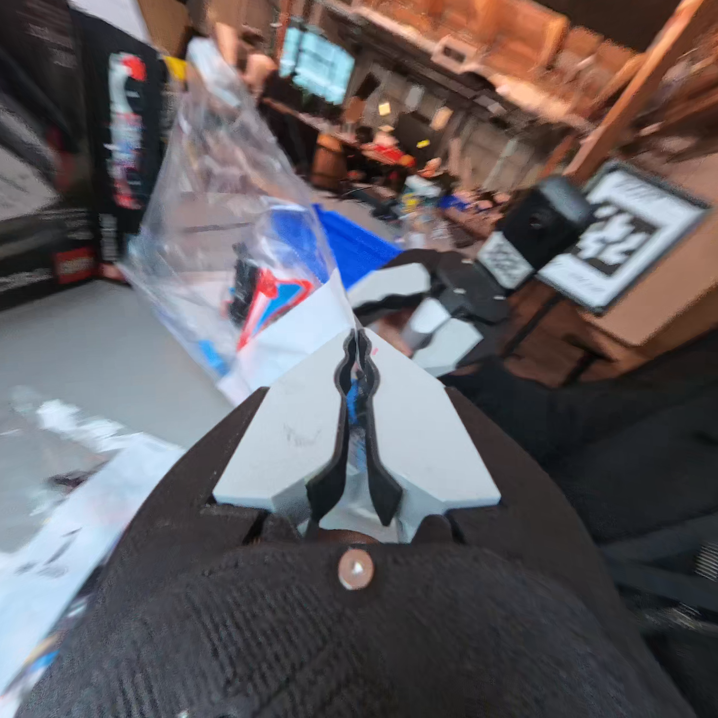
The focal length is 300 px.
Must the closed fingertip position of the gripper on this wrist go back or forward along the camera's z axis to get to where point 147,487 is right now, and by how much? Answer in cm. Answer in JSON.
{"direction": "forward", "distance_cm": 8.6}

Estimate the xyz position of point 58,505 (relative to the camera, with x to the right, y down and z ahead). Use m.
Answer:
(-0.209, 0.102, 0.210)

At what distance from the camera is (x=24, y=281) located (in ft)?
1.011

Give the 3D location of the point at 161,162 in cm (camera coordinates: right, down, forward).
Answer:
(-20.3, -20.2, 31.0)

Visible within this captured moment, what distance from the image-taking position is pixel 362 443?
0.171 metres

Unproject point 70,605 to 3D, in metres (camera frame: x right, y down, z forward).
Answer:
(-0.167, 0.142, 0.174)

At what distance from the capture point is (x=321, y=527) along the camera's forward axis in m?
0.269

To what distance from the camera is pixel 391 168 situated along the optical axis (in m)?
4.814

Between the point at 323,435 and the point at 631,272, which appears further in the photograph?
the point at 631,272

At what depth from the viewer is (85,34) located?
25.6 centimetres

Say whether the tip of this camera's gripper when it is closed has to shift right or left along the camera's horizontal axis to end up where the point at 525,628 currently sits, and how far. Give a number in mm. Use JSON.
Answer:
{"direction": "right", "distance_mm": 24}

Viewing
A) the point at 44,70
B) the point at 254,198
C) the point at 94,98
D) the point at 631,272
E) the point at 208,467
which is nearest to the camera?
the point at 208,467

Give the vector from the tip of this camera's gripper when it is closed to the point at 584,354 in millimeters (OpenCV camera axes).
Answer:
(928, -4, 1087)

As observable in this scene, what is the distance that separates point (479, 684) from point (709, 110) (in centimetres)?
744.1

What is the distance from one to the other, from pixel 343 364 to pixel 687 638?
0.956 feet

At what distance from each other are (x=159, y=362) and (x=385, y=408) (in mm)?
333

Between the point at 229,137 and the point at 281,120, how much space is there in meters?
3.817

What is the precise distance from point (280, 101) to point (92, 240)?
13.590ft

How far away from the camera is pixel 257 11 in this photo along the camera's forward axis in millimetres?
4724

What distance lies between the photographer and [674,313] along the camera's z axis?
475.5 centimetres

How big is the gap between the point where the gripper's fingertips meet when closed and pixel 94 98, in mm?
361

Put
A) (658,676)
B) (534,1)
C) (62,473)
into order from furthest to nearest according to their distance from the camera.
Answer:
1. (534,1)
2. (62,473)
3. (658,676)

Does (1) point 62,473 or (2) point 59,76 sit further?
(2) point 59,76

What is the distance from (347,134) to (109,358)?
3.994m

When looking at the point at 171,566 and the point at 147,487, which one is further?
the point at 147,487

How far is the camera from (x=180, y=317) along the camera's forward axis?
0.166 meters

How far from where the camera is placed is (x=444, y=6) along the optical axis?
495.0cm
